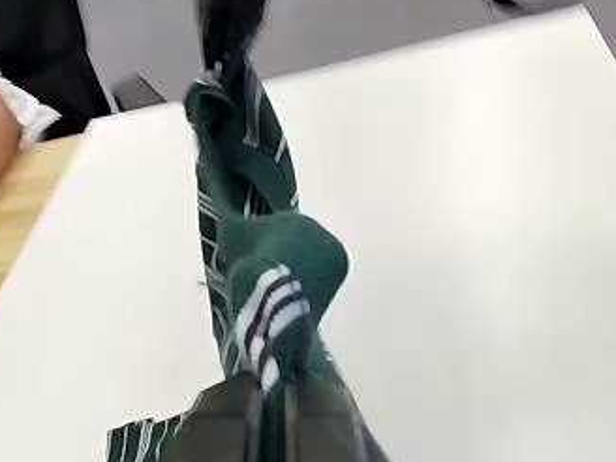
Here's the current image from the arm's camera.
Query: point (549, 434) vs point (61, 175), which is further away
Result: point (61, 175)
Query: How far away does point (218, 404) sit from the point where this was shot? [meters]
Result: 0.074
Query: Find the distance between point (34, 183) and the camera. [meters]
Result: 0.779
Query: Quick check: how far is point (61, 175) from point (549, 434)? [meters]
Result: 0.677
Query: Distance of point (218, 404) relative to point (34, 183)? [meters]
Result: 0.801
